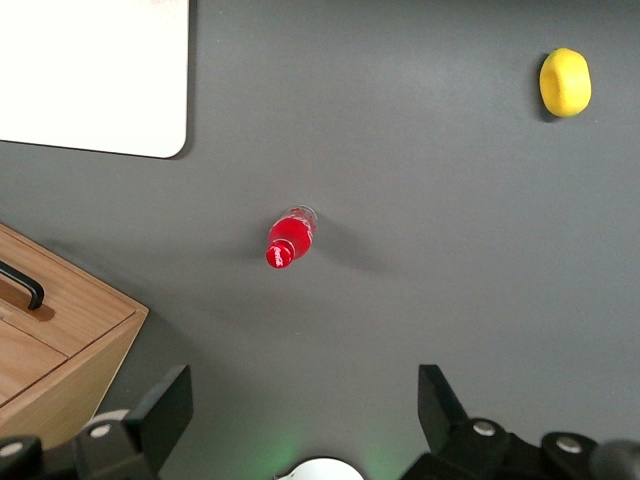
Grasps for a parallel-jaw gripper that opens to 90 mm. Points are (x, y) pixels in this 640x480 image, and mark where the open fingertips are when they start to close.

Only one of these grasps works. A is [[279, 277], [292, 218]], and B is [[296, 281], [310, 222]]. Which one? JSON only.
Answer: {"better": "A", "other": "slips"}

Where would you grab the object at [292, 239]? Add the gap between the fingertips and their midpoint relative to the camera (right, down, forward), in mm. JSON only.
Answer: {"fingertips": [[251, 235], [315, 242]], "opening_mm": 72, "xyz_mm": [-46, -2, 429]}

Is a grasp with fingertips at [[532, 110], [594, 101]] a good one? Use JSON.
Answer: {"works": true}

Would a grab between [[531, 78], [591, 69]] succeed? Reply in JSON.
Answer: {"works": true}

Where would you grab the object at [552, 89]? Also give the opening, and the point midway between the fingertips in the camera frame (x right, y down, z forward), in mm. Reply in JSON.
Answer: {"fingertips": [[546, 117], [575, 49]], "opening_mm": 89, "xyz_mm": [314, -208, 508]}

